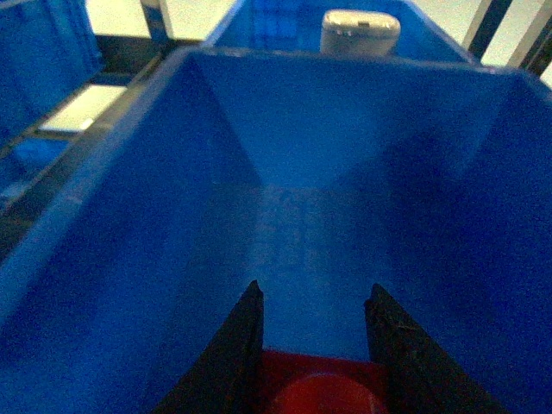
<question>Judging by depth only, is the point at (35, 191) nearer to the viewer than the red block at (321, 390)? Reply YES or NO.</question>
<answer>NO</answer>
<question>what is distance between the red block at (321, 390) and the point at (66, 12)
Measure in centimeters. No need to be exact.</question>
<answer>I get 81cm.</answer>
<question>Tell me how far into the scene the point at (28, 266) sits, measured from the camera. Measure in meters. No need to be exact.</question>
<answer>The camera is 0.15m from the point at (28, 266).</answer>
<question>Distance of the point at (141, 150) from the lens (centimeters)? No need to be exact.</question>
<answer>Around 24cm.</answer>
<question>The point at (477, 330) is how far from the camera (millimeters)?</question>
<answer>The camera is 325mm from the point at (477, 330).</answer>
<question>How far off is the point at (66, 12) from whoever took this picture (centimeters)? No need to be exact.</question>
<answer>64cm, roughly.</answer>
